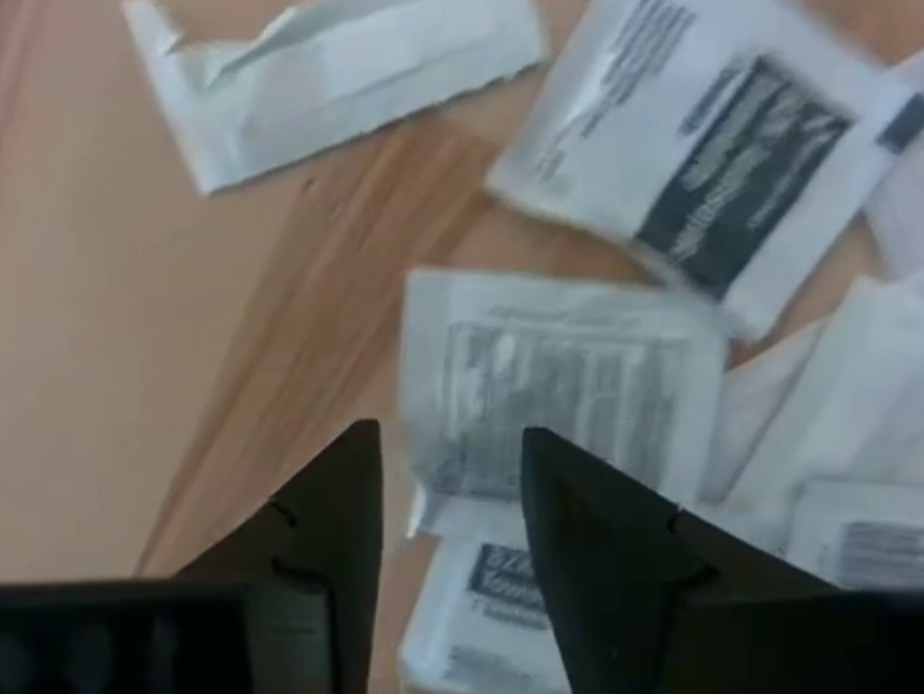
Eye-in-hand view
Prompt: Would moving the gripper rightward in the image take it from the little white strip packet near (899, 345) toward the narrow white strip packet near (481, 647)?
Response: no

Prompt: If the narrow white strip packet near (481, 647) slid steadily leftward across the picture while the little white strip packet near (899, 345) stayed put, would their side-to-side gap shrink at first?
Response: no

Prompt: Gust hitting the white printed packet near (721, 131) on its centre-facing side: would it move left or right in the photo?
Response: right

Prompt: If the white printed packet near (721, 131) switched sides relative to the gripper, would it end up on the camera's right?
Response: no

